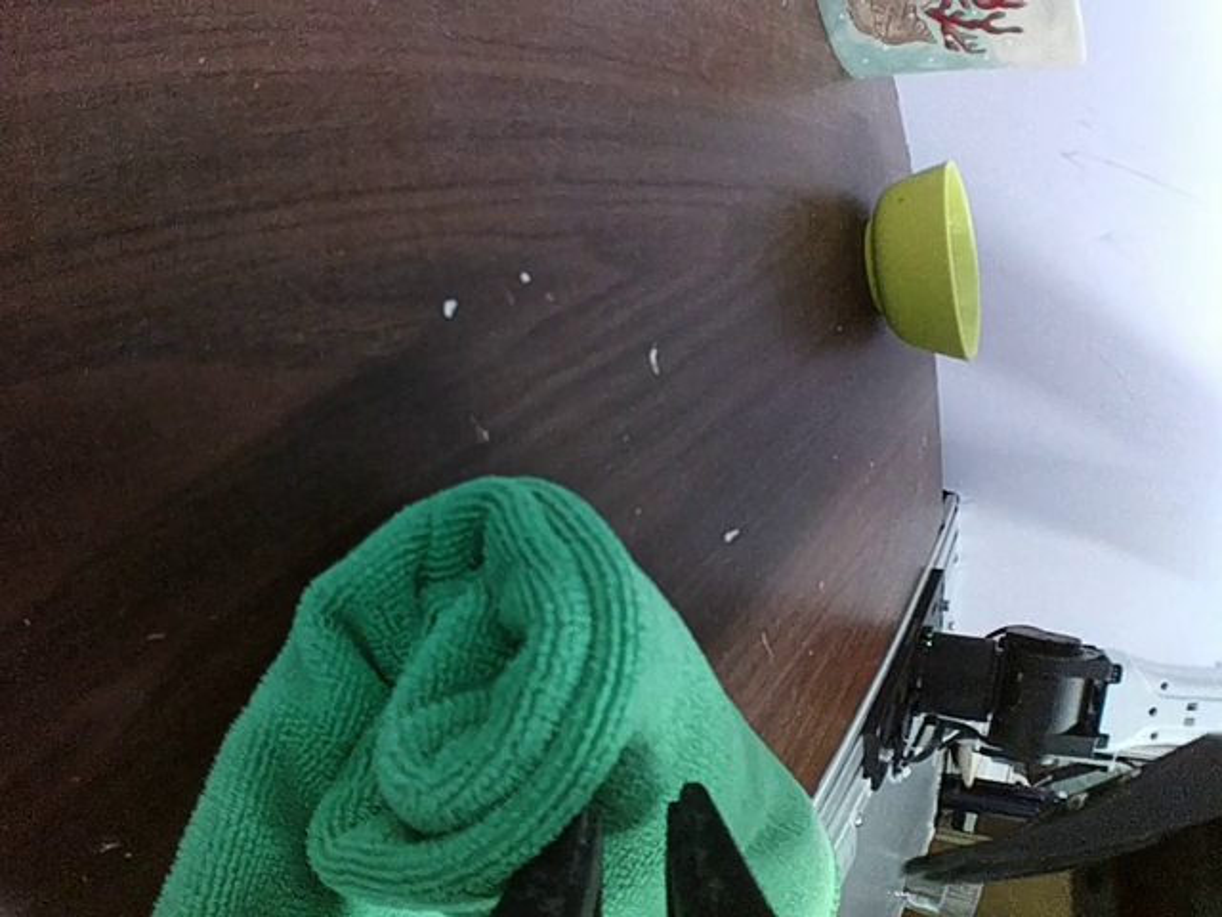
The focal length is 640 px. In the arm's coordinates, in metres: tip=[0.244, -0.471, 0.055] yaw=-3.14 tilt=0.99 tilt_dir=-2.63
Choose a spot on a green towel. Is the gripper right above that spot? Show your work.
Green towel: pixel (485, 677)
Where the gripper would land: (633, 810)
Offset right in the image ≈ -0.020 m
Offset up in the image ≈ 0.026 m
Image right, in the arm's axes = (cos(yaw), sin(yaw)) = (cos(-3.14), sin(-3.14)) = (-1.000, -0.002)
Image up, in the arm's axes = (-sin(yaw), cos(yaw)) = (0.002, -1.000)
Move = offset right × image right + offset up × image up = -0.020 × (-1.000, -0.002) + 0.026 × (0.002, -1.000) = (0.020, -0.026) m
Target = tip + move = (0.244, -0.471) + (0.020, -0.026) = (0.264, -0.497) m
Distance to move = √(0.020² + (-0.026)²) = 0.033 m
Lined up (within 0.02 m)? 0.033 ≥ 0.02, so no
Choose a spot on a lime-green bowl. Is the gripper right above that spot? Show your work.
Lime-green bowl: pixel (923, 266)
Where the gripper would land: (633, 810)
Offset right in the image ≈ 0.236 m
Offset up in the image ≈ 0.157 m
Image right, in the arm's axes = (cos(yaw), sin(yaw)) = (cos(-3.14), sin(-3.14)) = (-1.000, -0.002)
Image up, in the arm's axes = (-sin(yaw), cos(yaw)) = (0.002, -1.000)
Move = offset right × image right + offset up × image up = 0.236 × (-1.000, -0.002) + 0.157 × (0.002, -1.000) = (-0.236, -0.157) m
Target = tip + move = (0.244, -0.471) + (-0.236, -0.157) = (0.008, -0.628) m
Distance to move = √((-0.236)² + (-0.157)²) = 0.283 m
Lined up (within 0.02 m)? 0.283 ≥ 0.02, so no
